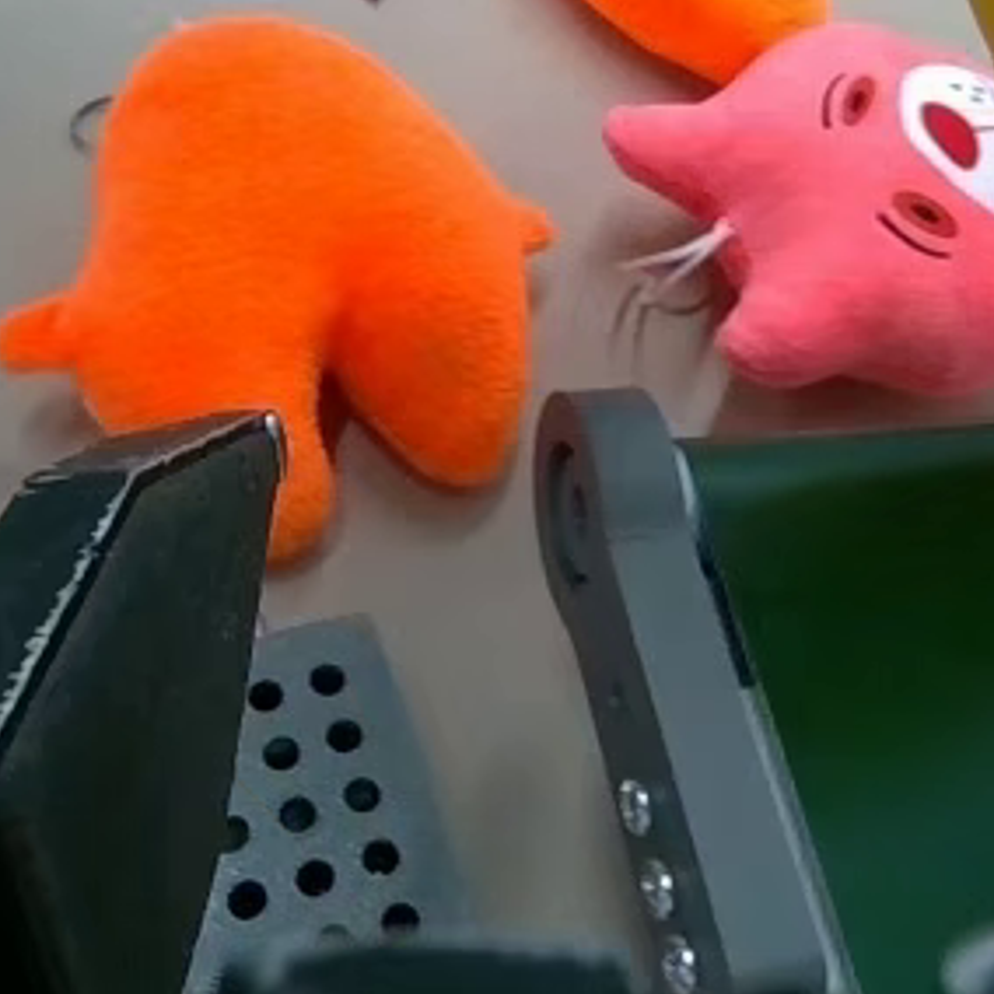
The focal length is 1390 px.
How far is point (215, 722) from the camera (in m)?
0.086
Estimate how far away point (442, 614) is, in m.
0.255
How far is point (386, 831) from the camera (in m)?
0.207
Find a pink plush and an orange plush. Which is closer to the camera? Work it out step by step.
Pink plush: pixel (876, 194), depth ≈ 28.6 cm
Orange plush: pixel (299, 229), depth ≈ 25.8 cm
Comparison: 25.8 < 28.6
Answer: orange plush
